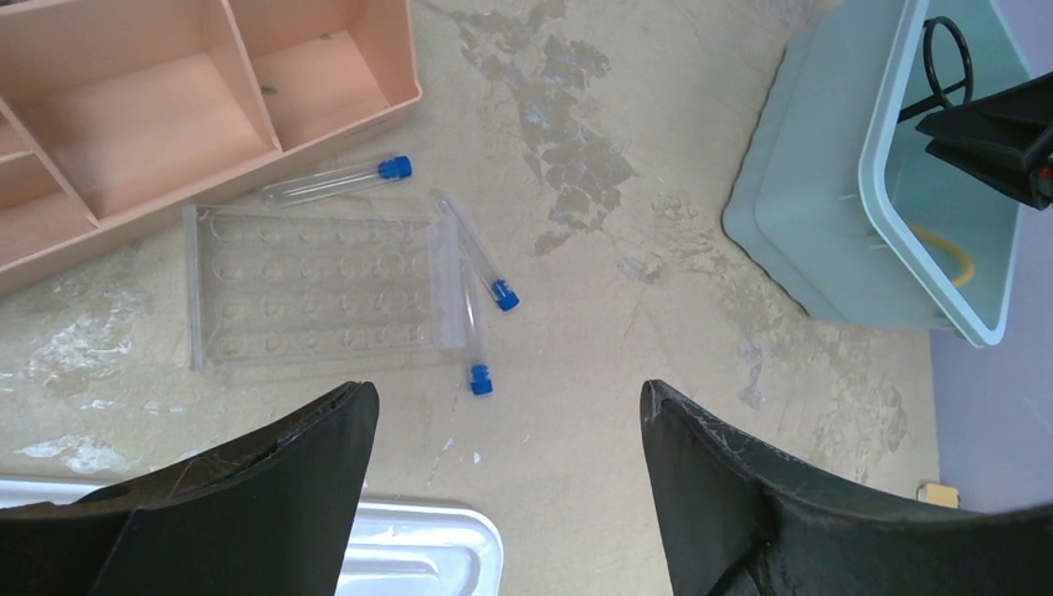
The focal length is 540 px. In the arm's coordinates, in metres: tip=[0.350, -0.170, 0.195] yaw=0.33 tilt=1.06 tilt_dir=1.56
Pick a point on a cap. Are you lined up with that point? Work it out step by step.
Cap: at (396, 168)
Spot straight below the gripper: (358, 383)
Offset right in the picture ≈ 0.013 m
Offset up in the picture ≈ 0.124 m
Picture right, in the arm's axes = (cos(yaw), sin(yaw)) = (cos(0.33), sin(0.33)) = (0.946, 0.324)
Picture up, in the arm's axes = (-sin(yaw), cos(yaw)) = (-0.324, 0.946)
Move = offset right × picture right + offset up × picture up = 0.013 × (0.946, 0.324) + 0.124 × (-0.324, 0.946) = (-0.028, 0.122) m
Goal = tip + move = (0.350, -0.170) + (-0.028, 0.122) = (0.322, -0.048) m
Length of the move = √((-0.028)² + 0.122²) = 0.125 m
Lined up (within 0.02 m)? 0.125 ≥ 0.02, so no
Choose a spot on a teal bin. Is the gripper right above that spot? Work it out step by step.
Teal bin: at (842, 183)
Spot straight below the gripper: (358, 383)
Offset right in the picture ≈ 0.282 m
Offset up in the picture ≈ 0.132 m
Picture right, in the arm's axes = (cos(yaw), sin(yaw)) = (cos(0.33), sin(0.33)) = (0.946, 0.324)
Picture up, in the arm's axes = (-sin(yaw), cos(yaw)) = (-0.324, 0.946)
Move = offset right × picture right + offset up × picture up = 0.282 × (0.946, 0.324) + 0.132 × (-0.324, 0.946) = (0.224, 0.216) m
Goal = tip + move = (0.350, -0.170) + (0.224, 0.216) = (0.574, 0.046) m
Length of the move = √(0.224² + 0.216²) = 0.311 m
Lined up (within 0.02 m)? 0.311 ≥ 0.02, so no
